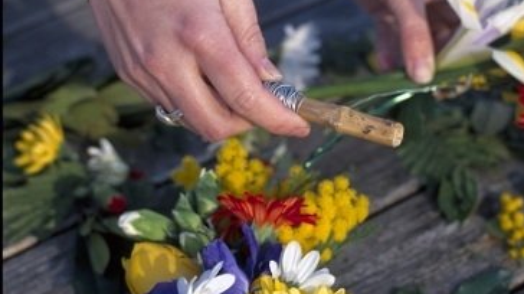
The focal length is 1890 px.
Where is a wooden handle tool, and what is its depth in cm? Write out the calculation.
Pixel: (339, 117)
Edge pixels: (264, 84), (402, 139)
Apparent size = sqrt((402 - 264)**2 + (139 - 84)**2) = 149 px
Real size ~ 9.0 cm
Depth = focal length * real size / apparent size = 1890 * 9.0 / 149 = 114.2 cm
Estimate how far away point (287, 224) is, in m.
1.15
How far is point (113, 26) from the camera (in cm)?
119.8
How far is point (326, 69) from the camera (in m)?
1.50
